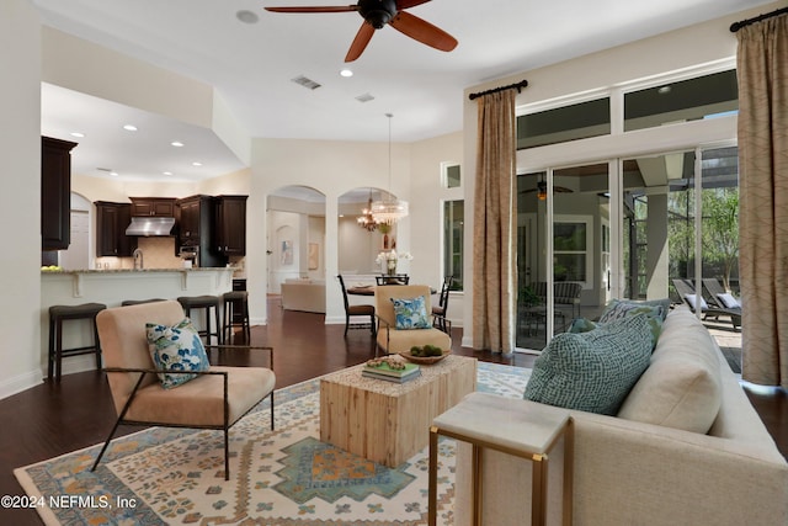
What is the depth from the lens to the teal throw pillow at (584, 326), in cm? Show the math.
Opposite edges: (567, 327), (598, 324)
Real span across the line of sight ≈ 17.5 cm
Span in the image = √((598 − 567)² + (327 − 324)²) = 31 px
Focal length ≈ 400 px
Depth = focal length × real span ÷ span in the image = 400 × 17.5 ÷ 31 = 225.8 cm
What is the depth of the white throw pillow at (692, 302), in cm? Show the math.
Opposite edges: (684, 294), (707, 309)
Real span across the line of sight ≈ 29.9 cm
Span in the image = √((707 − 684)² + (309 − 294)²) = 27 px
Depth = focal length × real span ÷ span in the image = 400 × 29.9 ÷ 27 = 443.0 cm
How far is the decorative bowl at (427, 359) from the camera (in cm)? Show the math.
Opposite edges: (398, 354), (448, 355)
Real span across the line of sight ≈ 37.8 cm
Span in the image = √((448 − 398)² + (355 − 354)²) = 50 px
Depth = focal length × real span ÷ span in the image = 400 × 37.8 ÷ 50 = 302.4 cm
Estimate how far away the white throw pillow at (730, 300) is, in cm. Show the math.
Opposite edges: (719, 292), (737, 308)
Real span across the line of sight ≈ 25.2 cm
Span in the image = √((737 − 719)² + (308 − 292)²) = 24 px
Depth = focal length × real span ÷ span in the image = 400 × 25.2 ÷ 24 = 420.0 cm
